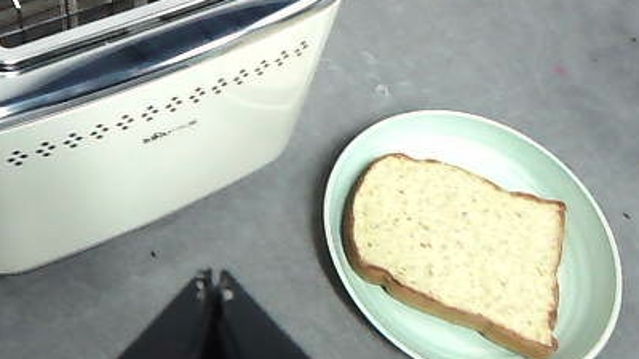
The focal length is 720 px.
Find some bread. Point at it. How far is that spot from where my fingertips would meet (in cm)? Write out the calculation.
Where the fingertips would meet: at (212, 295), depth ≈ 13.3 cm
Bread: at (462, 248), depth ≈ 47.7 cm
Ahead = object depth − fingertip depth = 47.7 − 13.3 = 34.4 cm
Right of the fingertips ≈ 16.4 cm
Down from the fingertips ≈ 3.8 cm
Distance = √(ahead² + right² + down²) = √(34.4² + 16.4² + 3.8²) = 38.3 cm
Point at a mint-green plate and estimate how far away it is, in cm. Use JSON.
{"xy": [468, 141], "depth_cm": 54.9}
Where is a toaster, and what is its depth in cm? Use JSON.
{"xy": [61, 107], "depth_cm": 32.3}
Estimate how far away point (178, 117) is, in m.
0.377
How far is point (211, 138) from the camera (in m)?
0.418
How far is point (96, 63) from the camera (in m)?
0.327
